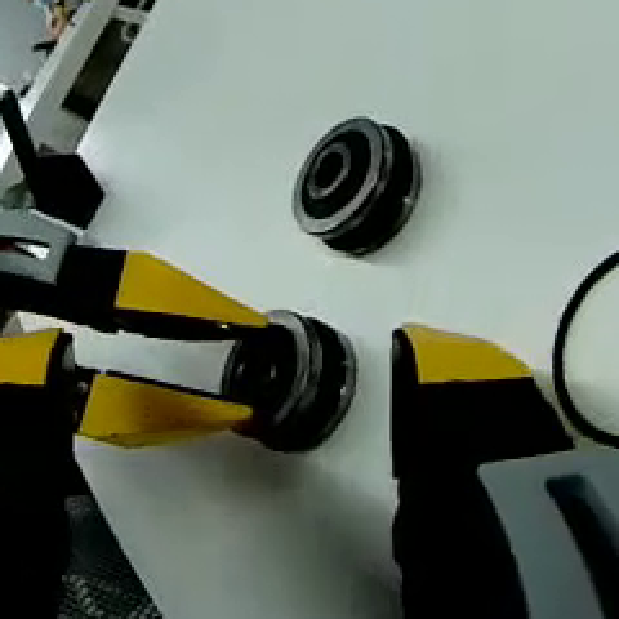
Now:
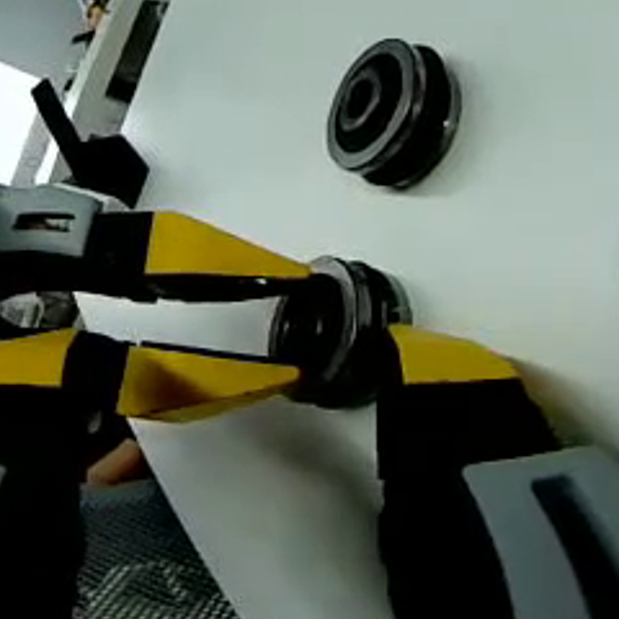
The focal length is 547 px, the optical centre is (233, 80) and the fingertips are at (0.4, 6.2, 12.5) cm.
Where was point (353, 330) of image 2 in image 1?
[304, 379]
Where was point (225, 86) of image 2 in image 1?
[191, 127]
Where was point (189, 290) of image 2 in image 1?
[151, 326]
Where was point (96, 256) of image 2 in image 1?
[67, 285]
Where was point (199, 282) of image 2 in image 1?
[163, 320]
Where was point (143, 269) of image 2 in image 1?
[112, 303]
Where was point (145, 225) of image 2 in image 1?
[118, 263]
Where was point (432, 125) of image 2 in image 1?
[393, 201]
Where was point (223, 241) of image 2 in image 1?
[189, 285]
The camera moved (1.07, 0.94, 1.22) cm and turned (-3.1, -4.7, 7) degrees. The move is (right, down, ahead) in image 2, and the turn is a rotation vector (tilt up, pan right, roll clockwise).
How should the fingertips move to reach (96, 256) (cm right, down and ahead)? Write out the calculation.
Match in image 1: (67, 285)
Lens distortion: large, but it mostly cancels out here
Corrected for the turn = (67, 285) rotated by (3.1, 4.7, -7) degrees = (141, 264)
Parallax in x = 141 - 96 = 45 px
Pixels from centre = 141 - 233 = -92 px
Depth = (focal length * move right - pixels from centre * move ahead) / parallax = (547 * 1.07 - (-92) * 1.22) / 45 = (585.29 - (-112.24)) / 45 = 697.53 / 45 = 15.5 cm
Right of the camera ~ -4.1 cm
Down from the camera ~ 5.3 cm
From the fingertips = (right, down, depth) - fingertips = (-4.1, 5.3, 15.5) - (0.4, 6.2, 12.5) = (-4.5, -0.9, 3.0) cm
Is that point where the fingertips would close? no
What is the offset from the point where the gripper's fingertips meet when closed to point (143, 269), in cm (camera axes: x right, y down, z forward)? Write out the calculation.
Match in image 1: (112, 303)
Lens distortion: large, but it mostly cancels out here
Corrected for the turn = (112, 303) rotated by (3.1, 4.7, -7) degrees = (185, 277)
Parallax in x = 185 - 143 = 42 px
Pixels from centre = 185 - 233 = -48 px
Depth = (focal length * move right - pixels from centre * move ahead) / parallax = (547 * 1.07 - (-48) * 1.22) / 42 = (585.29 - (-58.56)) / 42 = 643.85 / 42 = 15.3 cm
Right of the camera ~ -2.7 cm
Down from the camera ~ 5.6 cm
From the fingertips = (right, down, depth) - fingertips = (-2.7, 5.6, 15.3) - (0.4, 6.2, 12.5) = (-3.1, -0.6, 2.8) cm
Is that point where the fingertips would close? no
